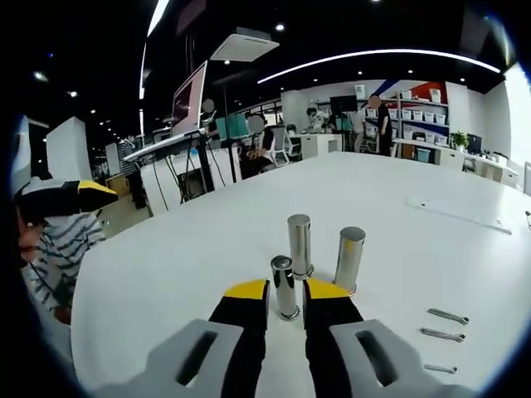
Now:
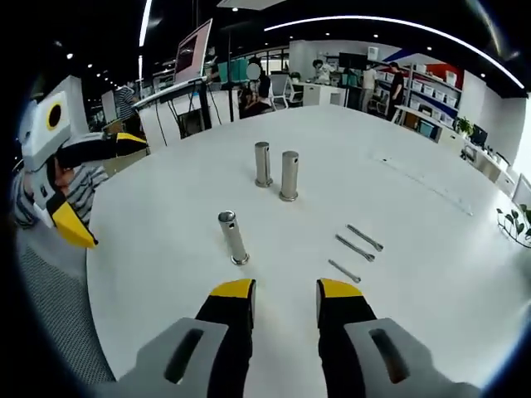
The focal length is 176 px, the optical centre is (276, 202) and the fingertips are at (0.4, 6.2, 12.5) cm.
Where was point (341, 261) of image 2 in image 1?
[431, 357]
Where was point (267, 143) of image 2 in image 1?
[307, 217]
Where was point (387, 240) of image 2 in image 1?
[466, 307]
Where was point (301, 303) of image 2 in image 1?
out of view
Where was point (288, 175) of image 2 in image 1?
[349, 262]
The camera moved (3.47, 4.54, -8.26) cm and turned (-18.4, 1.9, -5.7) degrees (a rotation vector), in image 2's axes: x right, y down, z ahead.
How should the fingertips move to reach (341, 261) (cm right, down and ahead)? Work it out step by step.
In image 1: (431, 357)
Lens distortion: too large to triangulate
Estimated depth ≈ 16.5 cm
Right of the camera ≈ 6.7 cm
Down from the camera ≈ 6.0 cm
From the fingertips = (right, down, depth) − fingertips = (6.7, 6.0, 16.5) − (0.4, 6.2, 12.5) = (6.3, -0.2, 4.0) cm
Between the fingers? no
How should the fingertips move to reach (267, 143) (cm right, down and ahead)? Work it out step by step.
In image 1: (307, 217)
Lens distortion: small
Without the rotation = (307, 217) rotated by (18.4, -1.9, 5.7) degrees = (303, 163)
Parallax in x = 303 − 267 = 36 px
Pixels from centre = 303 − 276 = 27 px
Depth = (focal length × move right − pixels from centre × move ahead) / parallax = (176 × 3.47 − 27 × (-8.26)) / 36 = (610.72 − (-223.02)) / 36 = 833.74 / 36 = 23.2 cm
Right of the camera ≈ -1.2 cm
Down from the camera ≈ -8.1 cm
From the fingertips = (right, down, depth) − fingertips = (-1.2, -8.1, 23.2) − (0.4, 6.2, 12.5) = (-1.6, -14.3, 10.7) cm
Between the fingers? no
